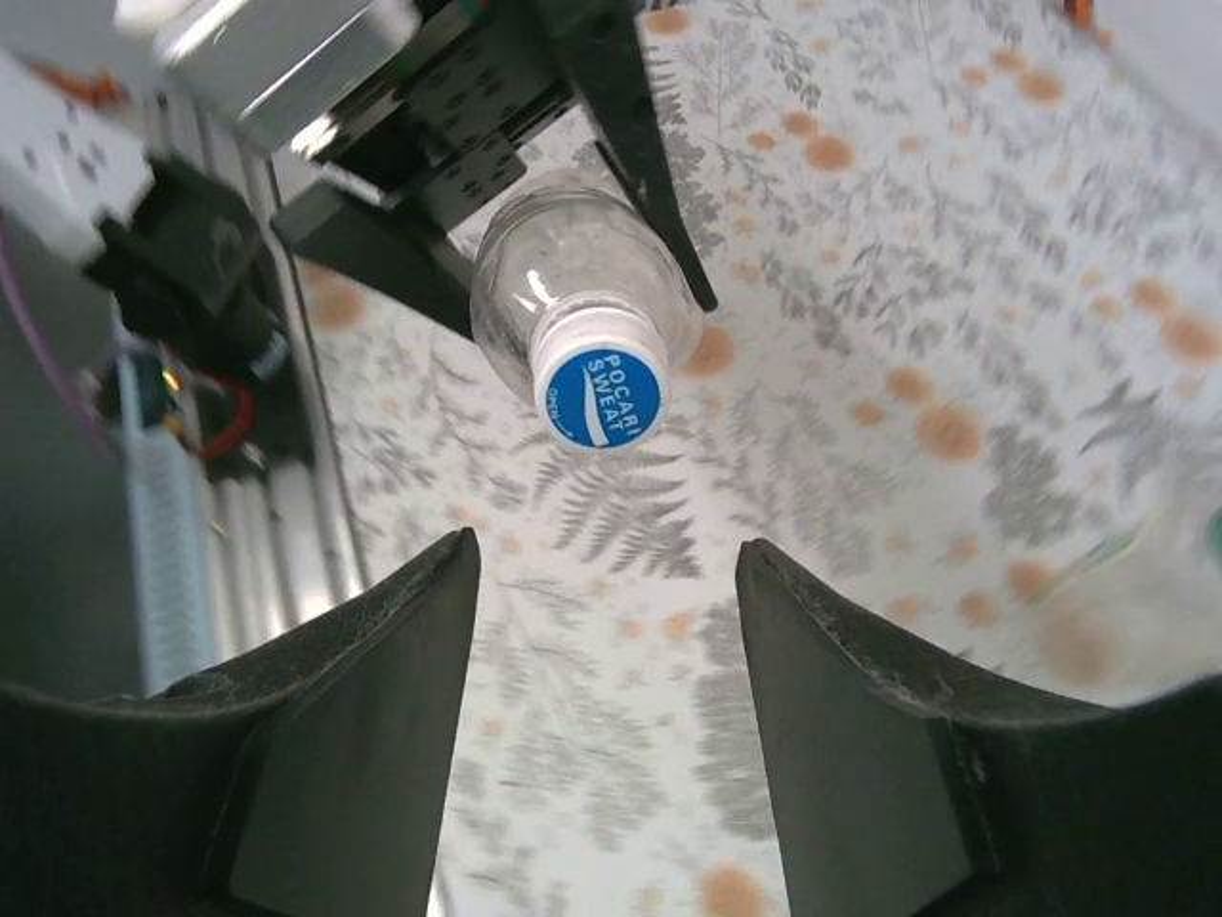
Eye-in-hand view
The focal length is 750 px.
How far into the scene is the bottle @ [587, 316], counting from the camera, in mm?
176
Before the grasp: does the white cap @ [600, 367] fit within a 20 mm grip aperture?
No.
What's the z-distance of the white cap @ [600, 367] from the camera, in mm?
171
